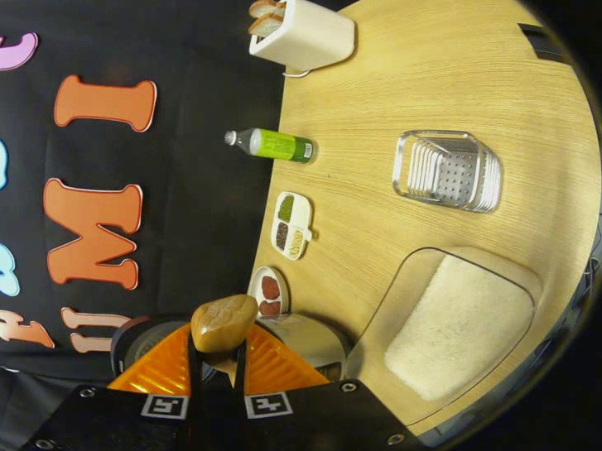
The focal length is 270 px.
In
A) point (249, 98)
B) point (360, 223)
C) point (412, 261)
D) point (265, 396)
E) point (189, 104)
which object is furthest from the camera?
point (249, 98)

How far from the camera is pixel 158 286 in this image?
2.461 feet

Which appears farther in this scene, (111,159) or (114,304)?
(114,304)

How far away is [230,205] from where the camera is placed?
79.6cm

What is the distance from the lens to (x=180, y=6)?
47.7 cm

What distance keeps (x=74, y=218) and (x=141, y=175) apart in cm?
25.1

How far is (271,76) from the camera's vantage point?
0.721 m

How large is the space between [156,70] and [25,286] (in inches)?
35.78

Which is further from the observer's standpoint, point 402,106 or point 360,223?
point 360,223

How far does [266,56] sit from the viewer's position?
46.7 cm

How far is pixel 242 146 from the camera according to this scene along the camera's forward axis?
0.517 metres

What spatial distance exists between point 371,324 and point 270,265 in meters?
0.438

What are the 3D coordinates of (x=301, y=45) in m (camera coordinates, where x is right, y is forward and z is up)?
(0.035, 0.384, 0.367)

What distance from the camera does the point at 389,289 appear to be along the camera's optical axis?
1.274ft

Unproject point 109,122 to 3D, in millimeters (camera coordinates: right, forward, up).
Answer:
(-496, 523, 322)

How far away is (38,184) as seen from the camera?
1.485 feet

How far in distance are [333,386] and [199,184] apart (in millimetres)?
741

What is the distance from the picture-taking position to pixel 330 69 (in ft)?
1.633

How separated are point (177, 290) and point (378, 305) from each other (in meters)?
0.667

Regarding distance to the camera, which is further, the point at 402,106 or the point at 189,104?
the point at 189,104

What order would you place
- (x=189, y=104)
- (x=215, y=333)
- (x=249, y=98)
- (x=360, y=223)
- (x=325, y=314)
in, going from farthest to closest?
(x=249, y=98) → (x=189, y=104) → (x=325, y=314) → (x=360, y=223) → (x=215, y=333)

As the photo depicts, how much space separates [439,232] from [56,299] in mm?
1029

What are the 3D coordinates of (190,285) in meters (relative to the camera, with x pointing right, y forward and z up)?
(-0.357, 0.810, -0.238)
